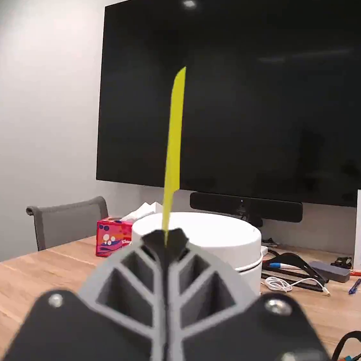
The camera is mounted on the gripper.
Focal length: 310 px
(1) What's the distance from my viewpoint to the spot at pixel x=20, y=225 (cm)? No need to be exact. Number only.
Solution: 223
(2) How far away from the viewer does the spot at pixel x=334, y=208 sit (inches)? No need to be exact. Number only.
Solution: 49
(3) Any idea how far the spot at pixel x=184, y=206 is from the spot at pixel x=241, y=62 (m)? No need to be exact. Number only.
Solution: 0.71
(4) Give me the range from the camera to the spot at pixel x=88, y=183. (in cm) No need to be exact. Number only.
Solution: 188
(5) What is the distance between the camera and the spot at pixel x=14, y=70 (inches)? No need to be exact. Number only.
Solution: 87
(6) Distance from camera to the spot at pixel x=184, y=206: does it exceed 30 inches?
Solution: Yes.
